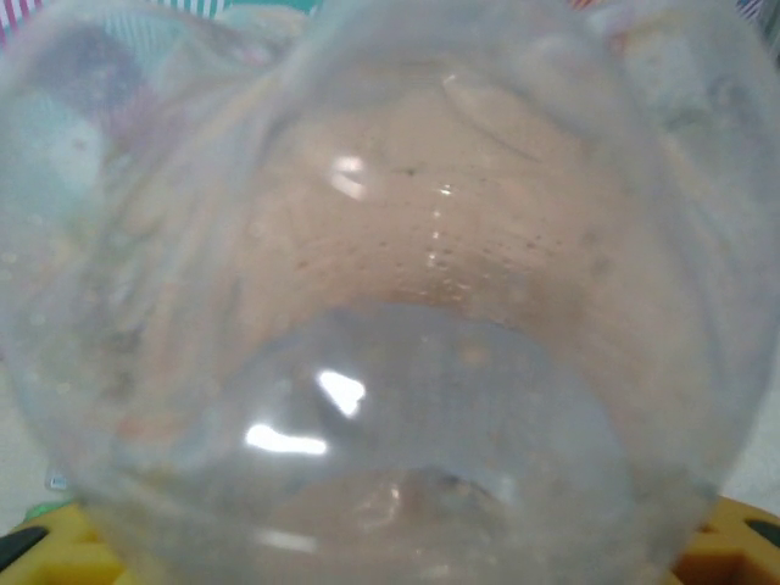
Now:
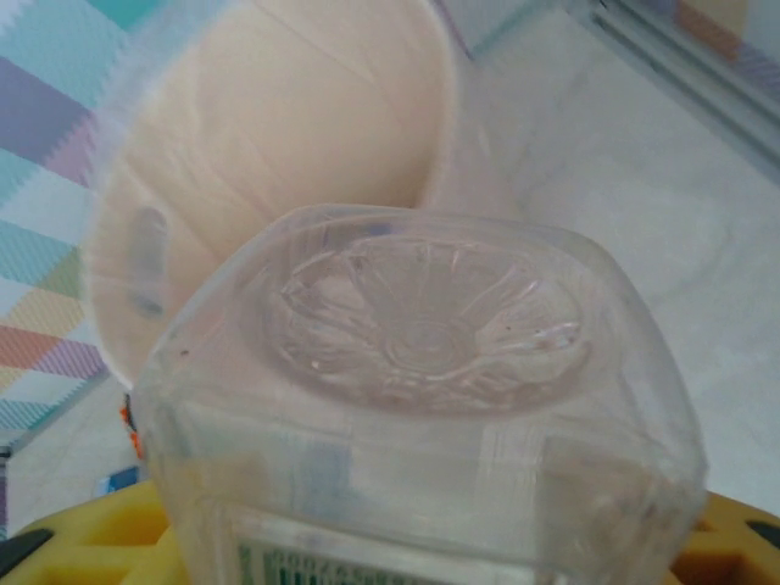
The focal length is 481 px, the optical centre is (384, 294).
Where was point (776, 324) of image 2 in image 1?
out of view
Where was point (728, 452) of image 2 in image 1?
out of view
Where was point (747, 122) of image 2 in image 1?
out of view
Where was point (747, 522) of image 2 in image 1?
on the gripper
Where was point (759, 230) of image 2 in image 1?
out of view
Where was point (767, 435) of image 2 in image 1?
out of view
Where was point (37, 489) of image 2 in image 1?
out of view
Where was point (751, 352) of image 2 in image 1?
out of view
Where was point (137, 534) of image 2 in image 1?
on the gripper
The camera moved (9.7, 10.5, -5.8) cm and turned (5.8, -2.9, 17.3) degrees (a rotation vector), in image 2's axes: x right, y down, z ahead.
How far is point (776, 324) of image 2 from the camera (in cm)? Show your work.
In image 1: out of view, so can't triangulate
Estimated depth ≈ 36.4 cm
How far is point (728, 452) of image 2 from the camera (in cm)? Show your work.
In image 1: out of view, so can't triangulate
Estimated depth ≈ 35.7 cm
